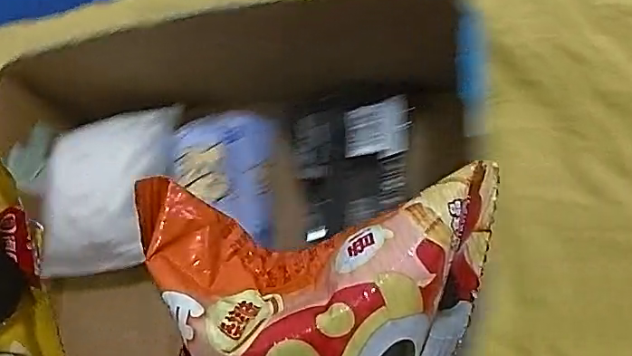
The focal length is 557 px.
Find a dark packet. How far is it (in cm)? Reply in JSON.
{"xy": [358, 141], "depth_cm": 33.5}
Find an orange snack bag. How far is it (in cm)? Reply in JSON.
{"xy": [322, 341], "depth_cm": 9.8}
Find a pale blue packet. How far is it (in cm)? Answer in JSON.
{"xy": [222, 159], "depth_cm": 36.4}
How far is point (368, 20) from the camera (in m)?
0.28
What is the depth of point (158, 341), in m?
0.39
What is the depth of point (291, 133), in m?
0.37
